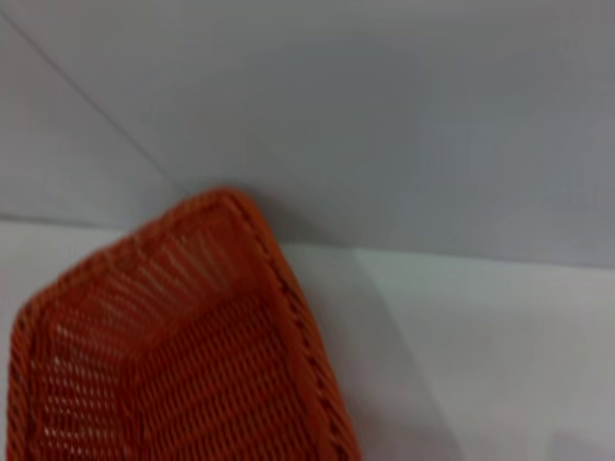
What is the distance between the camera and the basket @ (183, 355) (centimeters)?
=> 46.6
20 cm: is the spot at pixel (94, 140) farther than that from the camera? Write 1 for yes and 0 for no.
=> 1
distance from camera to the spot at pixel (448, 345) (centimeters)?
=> 38.8
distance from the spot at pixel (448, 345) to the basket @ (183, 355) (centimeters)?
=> 21.0
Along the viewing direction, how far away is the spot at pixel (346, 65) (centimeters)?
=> 26.1
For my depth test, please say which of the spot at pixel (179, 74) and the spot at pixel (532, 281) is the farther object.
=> spot at pixel (532, 281)
